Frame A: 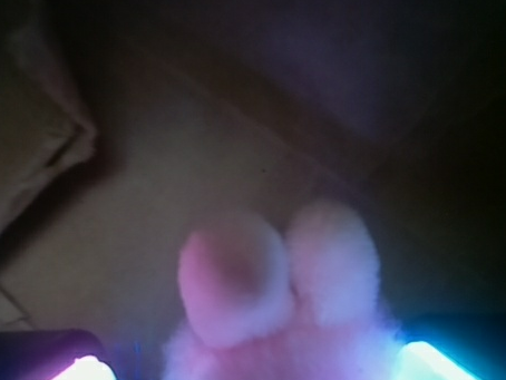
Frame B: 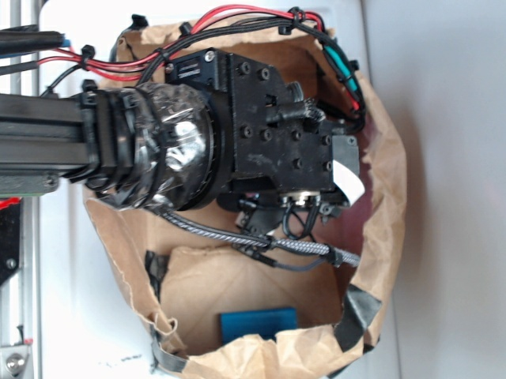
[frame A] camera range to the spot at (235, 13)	7.9 centimetres
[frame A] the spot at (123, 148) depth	8.2 centimetres
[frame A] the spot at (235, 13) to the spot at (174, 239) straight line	5.1 centimetres
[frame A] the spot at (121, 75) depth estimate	8.1 centimetres
